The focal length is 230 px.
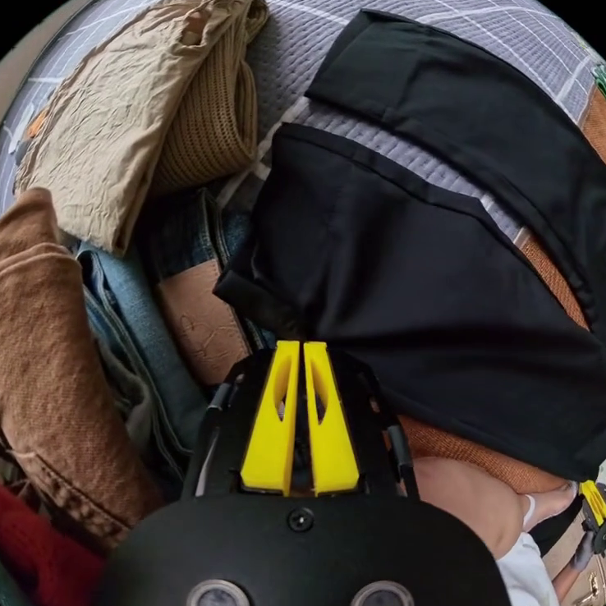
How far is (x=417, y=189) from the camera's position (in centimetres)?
19.5

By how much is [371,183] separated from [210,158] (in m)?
0.14

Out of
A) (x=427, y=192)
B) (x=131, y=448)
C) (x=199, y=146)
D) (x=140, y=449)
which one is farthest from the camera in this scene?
(x=427, y=192)

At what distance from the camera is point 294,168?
0.695 ft

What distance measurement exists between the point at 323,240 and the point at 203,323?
0.445ft

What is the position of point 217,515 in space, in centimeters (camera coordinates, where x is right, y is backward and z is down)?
(-2.1, -3.8, 5.0)

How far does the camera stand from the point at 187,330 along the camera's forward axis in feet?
0.68

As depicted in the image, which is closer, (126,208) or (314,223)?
(126,208)

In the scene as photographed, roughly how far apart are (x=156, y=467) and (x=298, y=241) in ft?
0.78

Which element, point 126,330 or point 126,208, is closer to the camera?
point 126,208

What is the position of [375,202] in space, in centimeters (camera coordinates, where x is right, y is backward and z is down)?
(6.6, -20.0, -9.4)

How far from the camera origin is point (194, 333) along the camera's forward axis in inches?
8.19

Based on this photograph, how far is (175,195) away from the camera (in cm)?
19.8

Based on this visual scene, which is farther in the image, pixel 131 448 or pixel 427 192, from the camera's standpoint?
pixel 427 192

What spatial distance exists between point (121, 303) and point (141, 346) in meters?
0.05

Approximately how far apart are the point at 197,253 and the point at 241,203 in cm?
7.1

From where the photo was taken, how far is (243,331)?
0.688 ft

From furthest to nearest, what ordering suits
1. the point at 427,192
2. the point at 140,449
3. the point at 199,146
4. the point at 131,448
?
1. the point at 427,192
2. the point at 199,146
3. the point at 140,449
4. the point at 131,448

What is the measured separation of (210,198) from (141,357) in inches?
6.39

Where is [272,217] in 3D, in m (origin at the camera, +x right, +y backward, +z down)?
(-0.030, -0.223, -0.085)

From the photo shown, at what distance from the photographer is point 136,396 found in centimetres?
14.5

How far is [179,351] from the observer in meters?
0.21

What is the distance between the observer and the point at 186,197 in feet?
0.65
